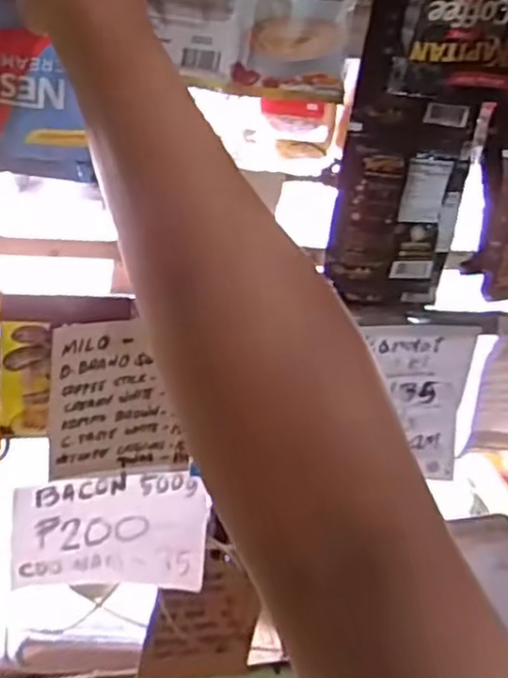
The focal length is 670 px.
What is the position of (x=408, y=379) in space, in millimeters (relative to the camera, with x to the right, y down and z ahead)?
(120, 23, 569)

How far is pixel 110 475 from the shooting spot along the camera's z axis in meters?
0.52

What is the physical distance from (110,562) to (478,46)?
45.3 cm

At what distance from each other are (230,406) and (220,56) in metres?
0.24

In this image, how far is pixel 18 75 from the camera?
34.4cm

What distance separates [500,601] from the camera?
128.2 centimetres

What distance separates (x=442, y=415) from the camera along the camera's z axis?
597 mm

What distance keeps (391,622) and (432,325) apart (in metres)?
0.33

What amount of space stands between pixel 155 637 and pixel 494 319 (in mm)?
586

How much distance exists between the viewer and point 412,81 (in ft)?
1.33

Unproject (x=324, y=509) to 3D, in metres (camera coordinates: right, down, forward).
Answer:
(0.023, 0.055, 0.266)

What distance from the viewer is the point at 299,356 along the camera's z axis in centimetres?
26.4

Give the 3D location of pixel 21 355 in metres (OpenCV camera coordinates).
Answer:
(-0.161, 0.007, 0.468)

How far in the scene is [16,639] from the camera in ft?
4.34

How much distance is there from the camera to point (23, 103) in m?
0.35

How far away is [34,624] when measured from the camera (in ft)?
4.35
